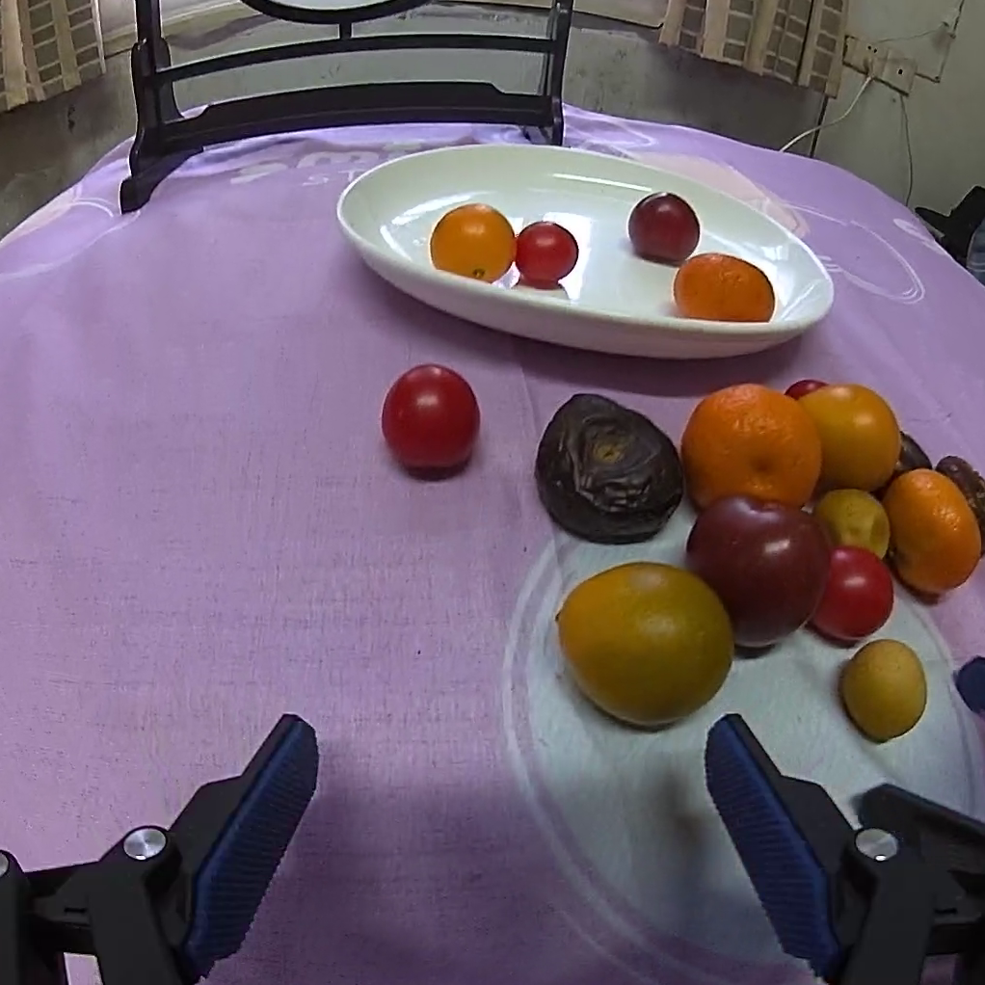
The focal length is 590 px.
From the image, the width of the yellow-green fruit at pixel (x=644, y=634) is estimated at 3.8 centimeters.
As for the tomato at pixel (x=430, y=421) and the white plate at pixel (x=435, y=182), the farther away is the white plate.
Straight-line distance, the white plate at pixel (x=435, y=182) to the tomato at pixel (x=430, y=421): 23.2 centimeters.
